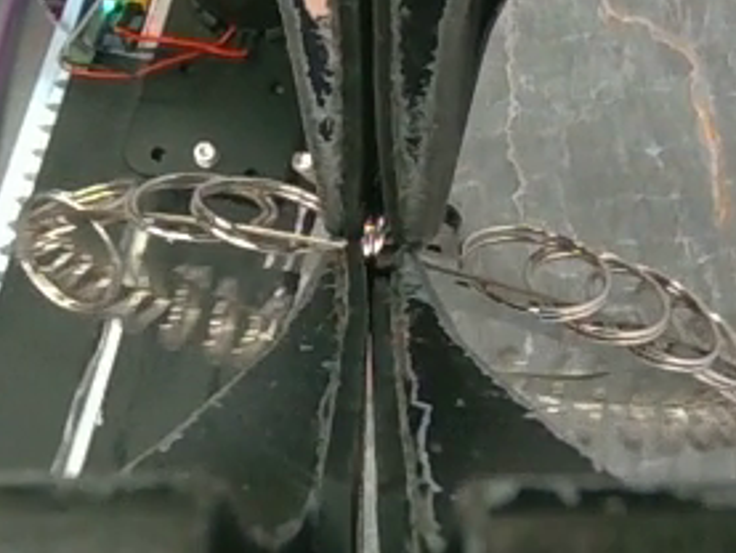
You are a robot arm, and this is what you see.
Relative to the point at (471, 392), the point at (86, 450) is further back by 0.362m.
The image puts the point at (383, 59) at a depth of 0.123m.
In this photo, of the point at (357, 389) and the point at (564, 131), the more distant one is the point at (564, 131).
The z-distance from the camera to the point at (65, 392) is 0.464m.
The depth of the point at (27, 447) is 0.460m.
